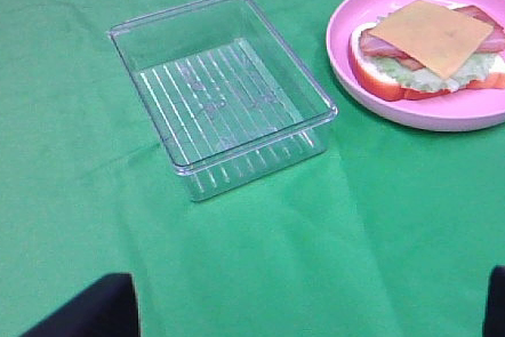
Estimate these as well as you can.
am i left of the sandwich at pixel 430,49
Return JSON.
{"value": true}
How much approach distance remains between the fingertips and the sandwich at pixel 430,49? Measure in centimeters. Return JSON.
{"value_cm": 39.8}
